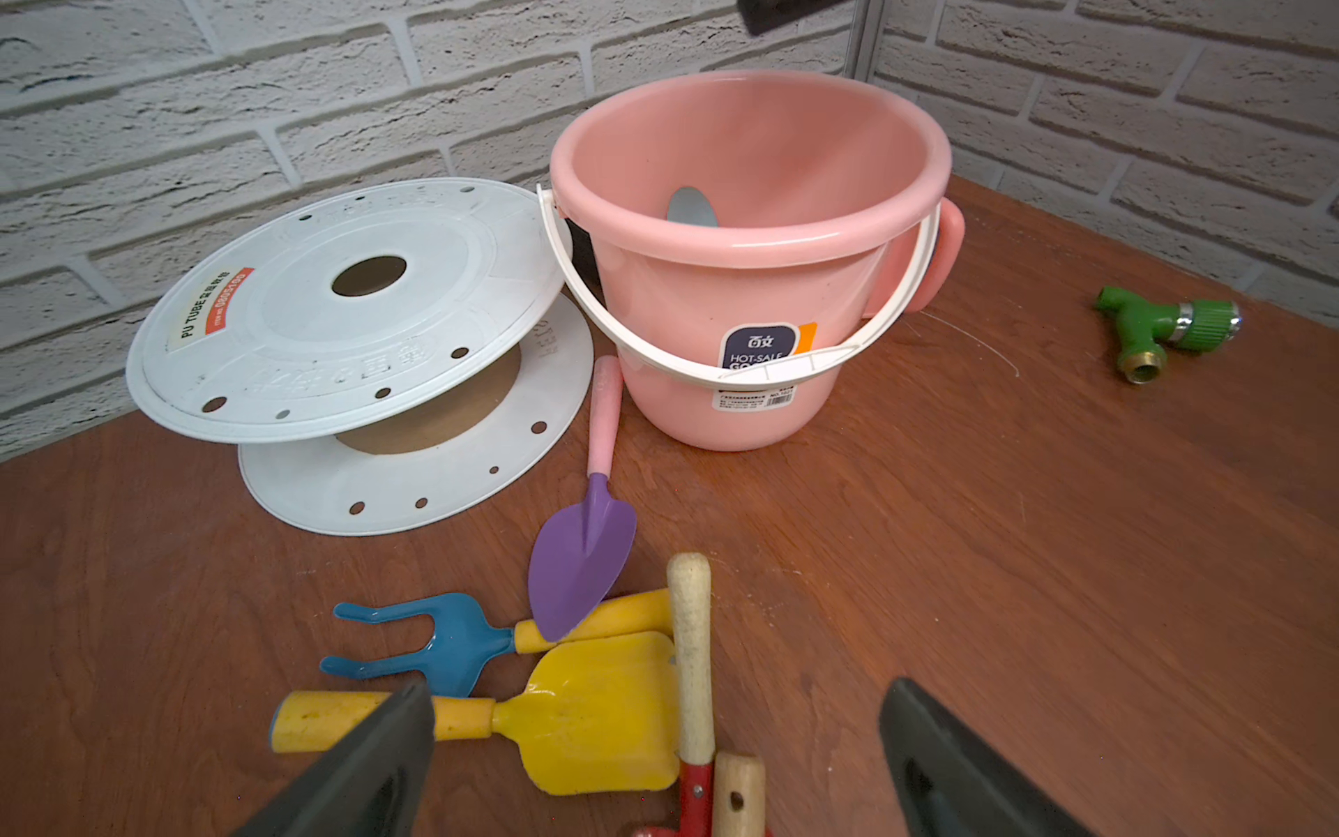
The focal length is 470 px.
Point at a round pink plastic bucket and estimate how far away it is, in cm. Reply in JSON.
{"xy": [816, 161], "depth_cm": 32.8}
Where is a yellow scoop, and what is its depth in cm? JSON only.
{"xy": [593, 719], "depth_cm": 24.4}
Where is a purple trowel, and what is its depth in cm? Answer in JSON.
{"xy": [583, 545], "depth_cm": 30.6}
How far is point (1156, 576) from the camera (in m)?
0.29
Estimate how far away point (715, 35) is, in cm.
53.9
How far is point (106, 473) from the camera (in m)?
0.38
